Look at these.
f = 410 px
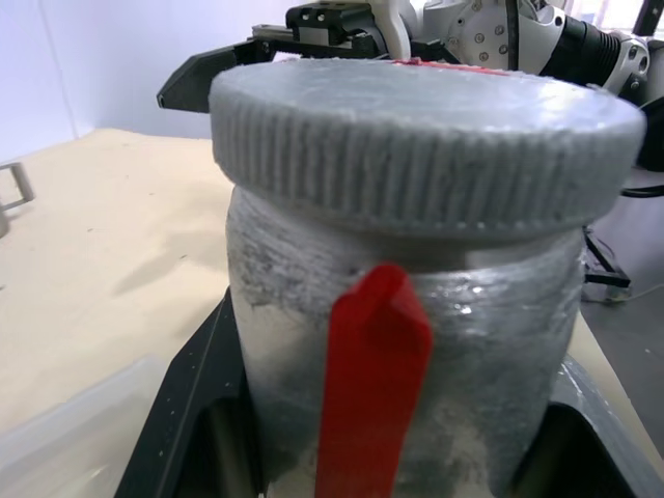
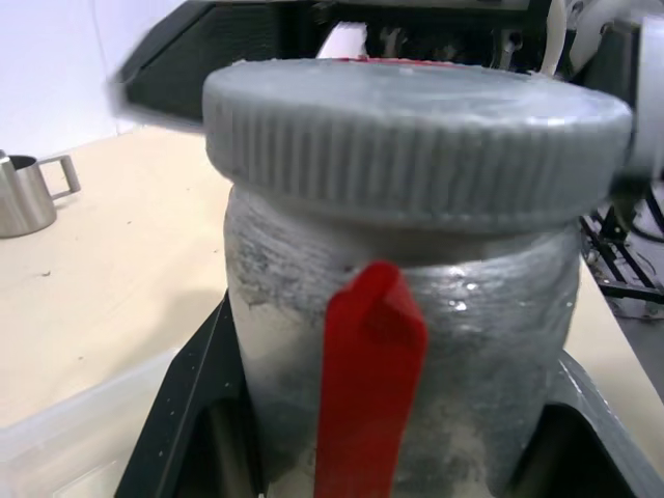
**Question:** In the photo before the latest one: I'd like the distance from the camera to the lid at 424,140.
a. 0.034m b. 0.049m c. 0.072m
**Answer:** b

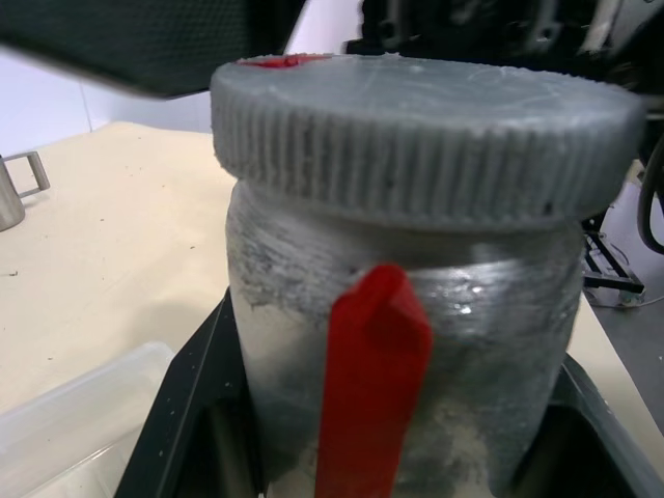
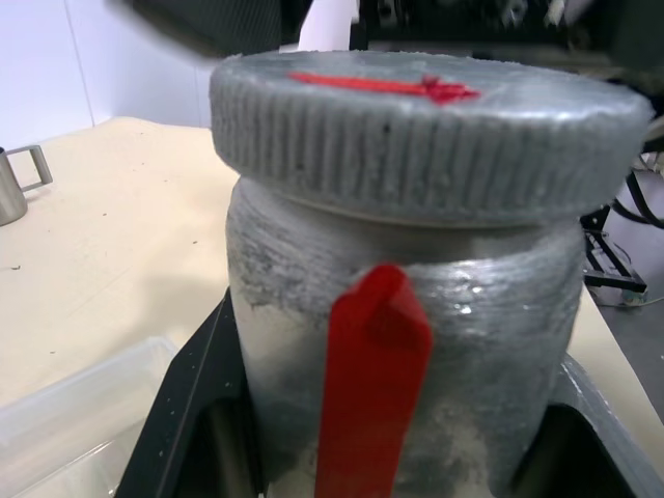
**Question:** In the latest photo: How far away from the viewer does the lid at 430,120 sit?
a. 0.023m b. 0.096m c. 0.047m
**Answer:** c

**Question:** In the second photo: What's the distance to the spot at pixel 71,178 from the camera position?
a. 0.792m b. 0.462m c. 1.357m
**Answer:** b

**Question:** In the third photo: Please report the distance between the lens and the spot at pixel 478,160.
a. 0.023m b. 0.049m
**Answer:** b

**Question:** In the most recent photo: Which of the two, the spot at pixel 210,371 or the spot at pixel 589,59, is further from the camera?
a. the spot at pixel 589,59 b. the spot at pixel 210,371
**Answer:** a

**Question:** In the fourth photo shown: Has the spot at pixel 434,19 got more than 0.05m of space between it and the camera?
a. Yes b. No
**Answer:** a

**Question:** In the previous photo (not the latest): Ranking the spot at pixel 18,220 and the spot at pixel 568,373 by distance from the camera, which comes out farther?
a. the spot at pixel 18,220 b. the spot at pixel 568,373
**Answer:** a

